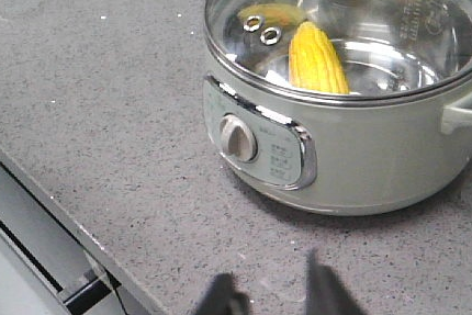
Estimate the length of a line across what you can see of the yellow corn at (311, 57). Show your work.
Actual span ≈ 4.4 cm
Endpoints: (289, 57), (338, 57)
Span in the image = 338 - 289 = 49 px
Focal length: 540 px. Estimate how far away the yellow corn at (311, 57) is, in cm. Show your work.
Distance = focal length × actual span / span in the image = 540 × 4.4 / 49 = 48.5 cm
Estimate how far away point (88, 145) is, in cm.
54.3
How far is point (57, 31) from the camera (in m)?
0.701
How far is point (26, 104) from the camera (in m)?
0.593
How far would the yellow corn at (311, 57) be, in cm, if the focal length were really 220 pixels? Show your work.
Distance = focal length × actual span / span in the image = 220 × 4.4 / 49 = 19.8 cm
